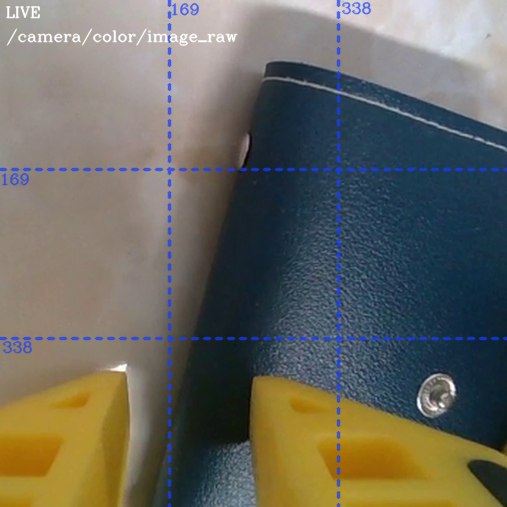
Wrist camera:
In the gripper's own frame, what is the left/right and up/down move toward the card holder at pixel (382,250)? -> 3.3 cm right, 2.0 cm up
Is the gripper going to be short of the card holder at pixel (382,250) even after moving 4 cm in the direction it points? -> no
